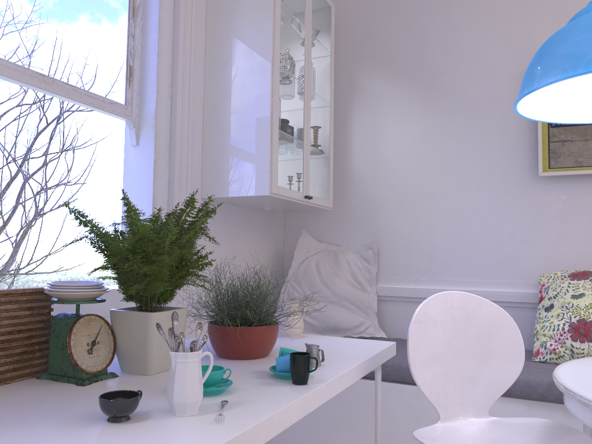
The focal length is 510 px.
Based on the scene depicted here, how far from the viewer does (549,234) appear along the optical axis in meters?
2.75

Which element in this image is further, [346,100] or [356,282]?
[346,100]

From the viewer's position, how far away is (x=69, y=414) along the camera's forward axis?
3.45 feet

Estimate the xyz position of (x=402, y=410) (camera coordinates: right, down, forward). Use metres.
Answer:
(0.47, 0.84, 2.28)

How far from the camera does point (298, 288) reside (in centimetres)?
307

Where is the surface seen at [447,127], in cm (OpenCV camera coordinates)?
(89, -56, 301)

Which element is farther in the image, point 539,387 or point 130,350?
point 539,387

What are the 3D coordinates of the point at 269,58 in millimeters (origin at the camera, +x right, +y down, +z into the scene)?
(-126, -784, 2461)

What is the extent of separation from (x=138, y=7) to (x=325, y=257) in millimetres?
1713

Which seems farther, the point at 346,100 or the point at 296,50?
the point at 346,100

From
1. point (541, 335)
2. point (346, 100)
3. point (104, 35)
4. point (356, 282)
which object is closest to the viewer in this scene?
point (104, 35)

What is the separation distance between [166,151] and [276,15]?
0.85m

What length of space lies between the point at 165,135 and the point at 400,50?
1616 millimetres

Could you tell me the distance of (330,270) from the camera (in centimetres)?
310

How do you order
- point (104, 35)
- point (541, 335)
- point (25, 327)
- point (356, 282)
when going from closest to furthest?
point (25, 327) → point (104, 35) → point (541, 335) → point (356, 282)

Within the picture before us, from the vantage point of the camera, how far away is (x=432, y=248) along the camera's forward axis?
3.00 meters

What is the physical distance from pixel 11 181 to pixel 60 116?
22.0 inches

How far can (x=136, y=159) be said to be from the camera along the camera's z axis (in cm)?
236

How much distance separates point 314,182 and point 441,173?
76 centimetres

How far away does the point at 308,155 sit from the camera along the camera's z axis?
9.23ft

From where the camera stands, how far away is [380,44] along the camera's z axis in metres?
3.22

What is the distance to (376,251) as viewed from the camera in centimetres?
312

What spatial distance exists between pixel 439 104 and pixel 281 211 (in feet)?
3.79
